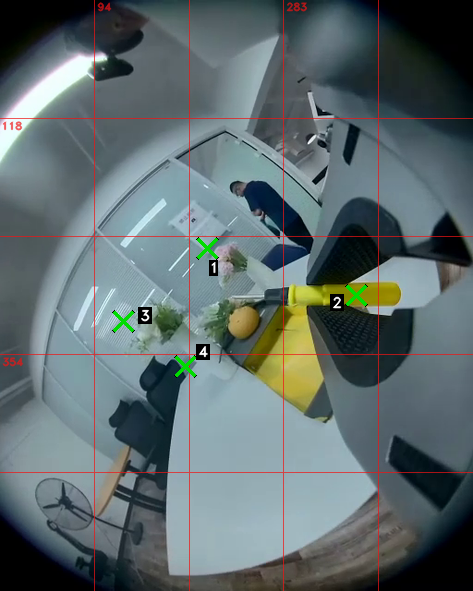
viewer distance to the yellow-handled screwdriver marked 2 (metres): 0.095
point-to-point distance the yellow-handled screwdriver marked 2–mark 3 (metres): 1.632
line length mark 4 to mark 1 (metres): 1.127
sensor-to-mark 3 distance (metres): 1.133
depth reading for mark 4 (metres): 1.195
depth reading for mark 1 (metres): 1.249
